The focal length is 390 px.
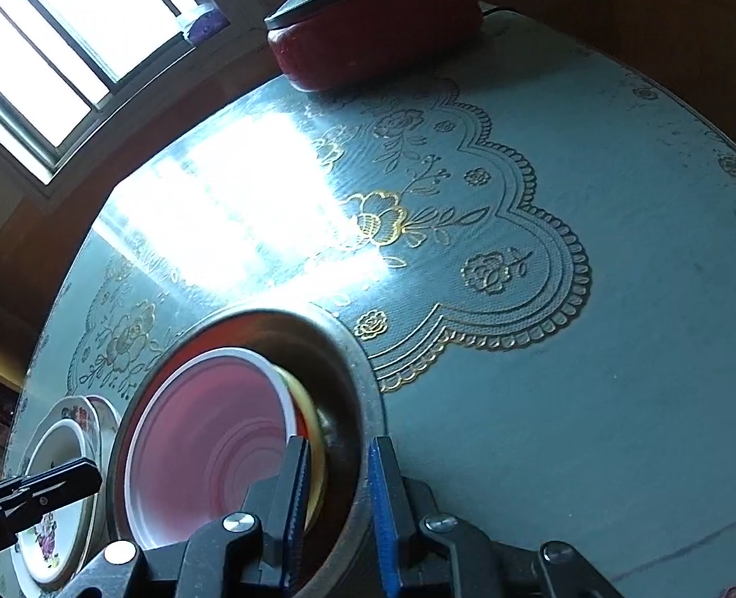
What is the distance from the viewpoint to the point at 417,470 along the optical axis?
0.177 meters

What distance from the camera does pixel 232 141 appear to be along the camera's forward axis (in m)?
0.572

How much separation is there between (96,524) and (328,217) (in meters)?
0.302

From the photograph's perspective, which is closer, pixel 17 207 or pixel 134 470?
pixel 134 470

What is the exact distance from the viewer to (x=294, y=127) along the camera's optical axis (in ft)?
1.604

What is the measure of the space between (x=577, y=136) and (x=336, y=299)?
0.239 meters

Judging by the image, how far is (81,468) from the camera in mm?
167

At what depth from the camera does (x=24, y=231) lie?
58.28 inches

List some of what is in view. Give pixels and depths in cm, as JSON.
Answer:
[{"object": "pink bowl", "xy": [207, 447], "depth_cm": 16.7}]

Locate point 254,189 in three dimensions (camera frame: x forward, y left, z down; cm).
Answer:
(42.3, 12.8, -12.8)

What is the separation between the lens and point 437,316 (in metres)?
0.226

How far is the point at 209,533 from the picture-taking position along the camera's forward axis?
65 mm

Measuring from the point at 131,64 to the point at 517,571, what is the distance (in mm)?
1805

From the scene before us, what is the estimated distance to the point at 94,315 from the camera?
1.457 feet

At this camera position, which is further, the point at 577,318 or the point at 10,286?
the point at 10,286

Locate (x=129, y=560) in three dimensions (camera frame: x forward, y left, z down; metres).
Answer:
(0.052, 0.046, 0.050)

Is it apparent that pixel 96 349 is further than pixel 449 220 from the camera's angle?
Yes

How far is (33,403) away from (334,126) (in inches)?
23.10
